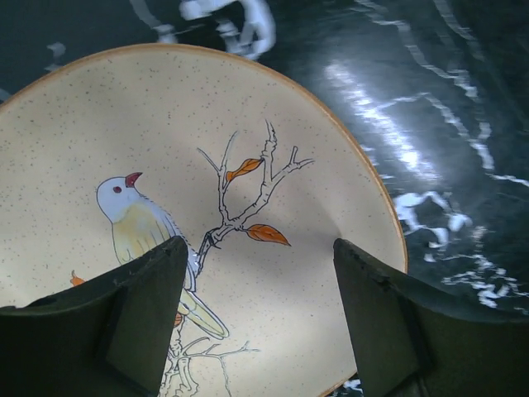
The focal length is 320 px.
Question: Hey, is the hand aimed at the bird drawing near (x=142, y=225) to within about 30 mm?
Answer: No

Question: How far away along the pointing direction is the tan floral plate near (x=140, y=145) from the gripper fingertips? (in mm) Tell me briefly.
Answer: Close to 14 mm.

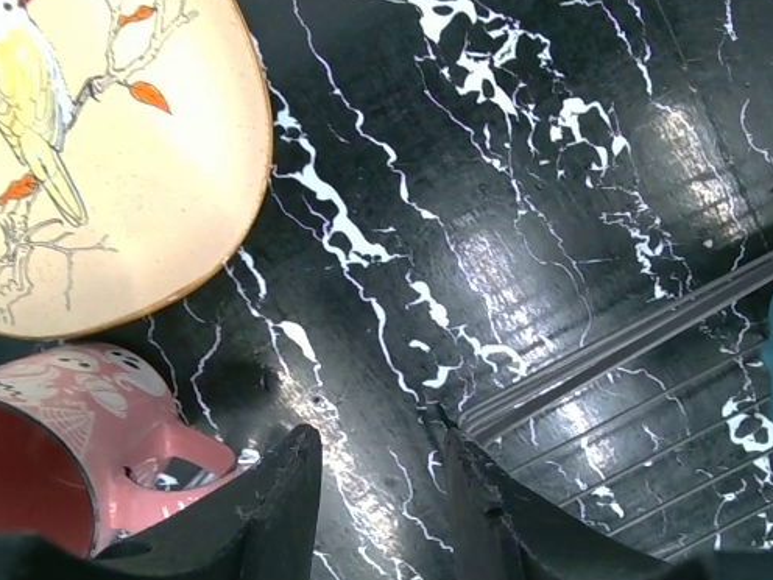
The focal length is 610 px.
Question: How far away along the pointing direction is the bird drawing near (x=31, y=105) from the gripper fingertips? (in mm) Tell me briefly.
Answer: Close to 190 mm.

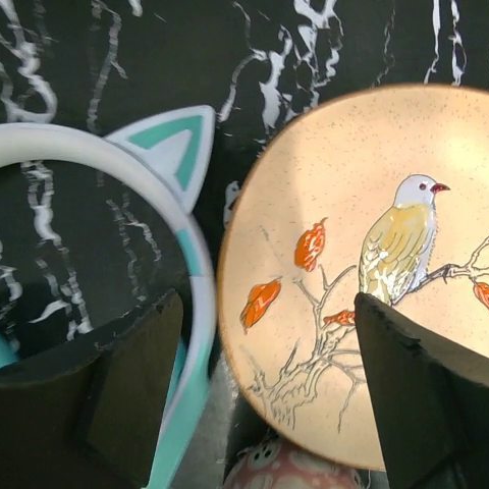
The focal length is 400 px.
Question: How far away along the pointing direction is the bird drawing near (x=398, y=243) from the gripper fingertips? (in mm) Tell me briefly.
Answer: Close to 56 mm.

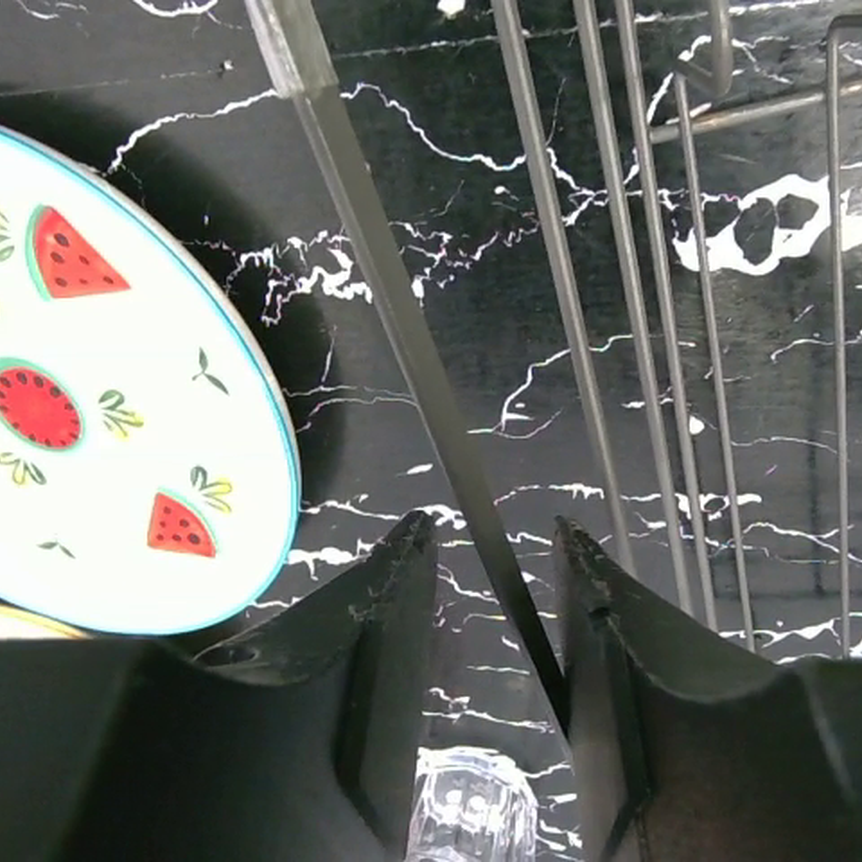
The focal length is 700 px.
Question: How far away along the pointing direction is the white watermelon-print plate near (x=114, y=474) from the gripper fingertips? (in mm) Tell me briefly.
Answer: Close to 79 mm.

